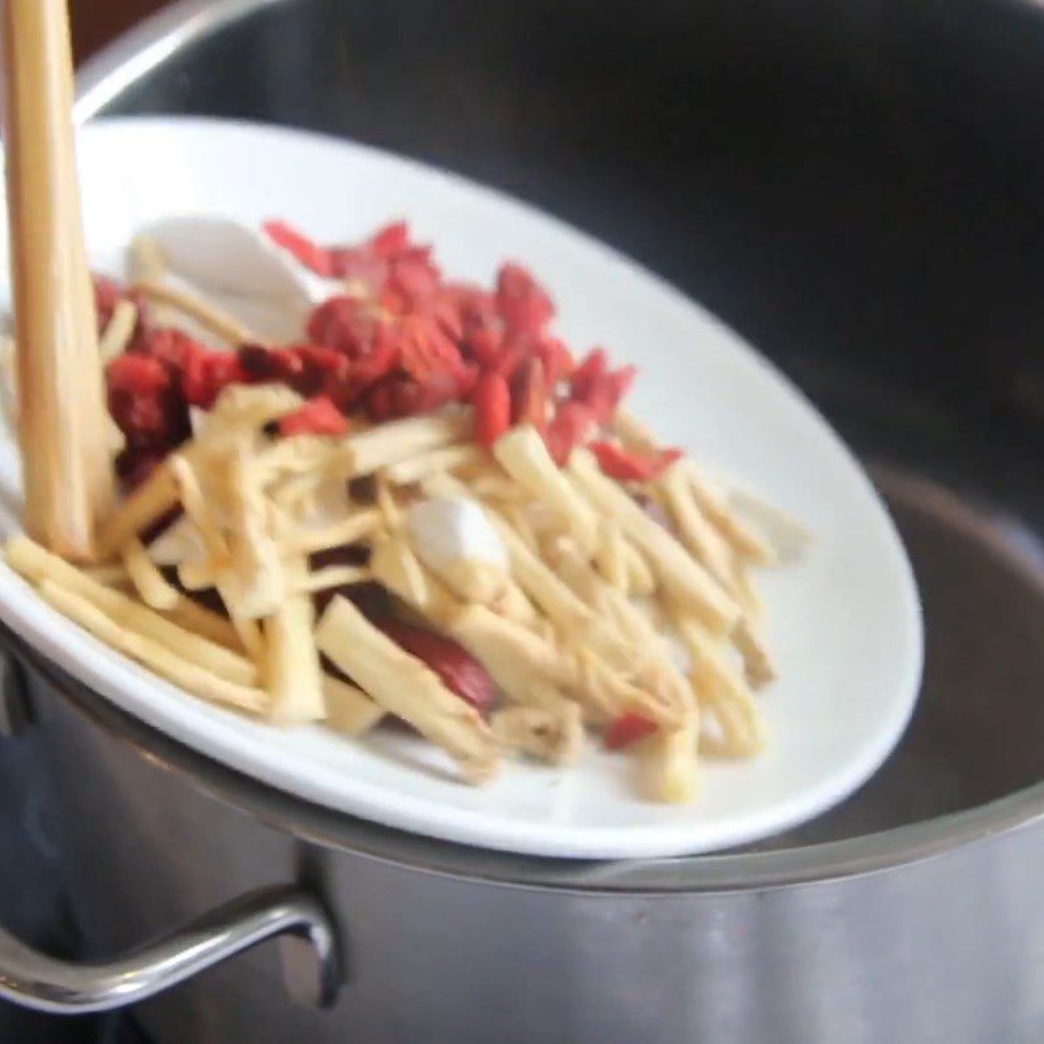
Q: In the real world, how wide is the white dried slice at x=407, y=688? Report lengths in centimetres.
A: 1cm
Q: Next: overall length of the white dried slice at x=407, y=688. Report lengths in centimetres.
A: 4cm
Q: I need to know which is nearer the camera, the dried goji berry at x=632, y=462 or the white dried slice at x=407, y=688.
A: The white dried slice
